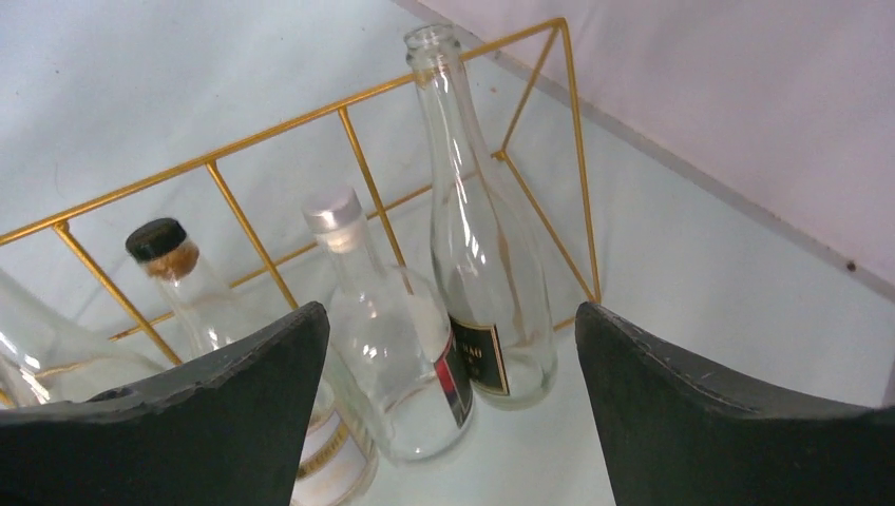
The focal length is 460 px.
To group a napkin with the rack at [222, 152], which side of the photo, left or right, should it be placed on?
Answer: left
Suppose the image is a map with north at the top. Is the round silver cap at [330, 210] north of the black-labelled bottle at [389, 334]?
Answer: yes
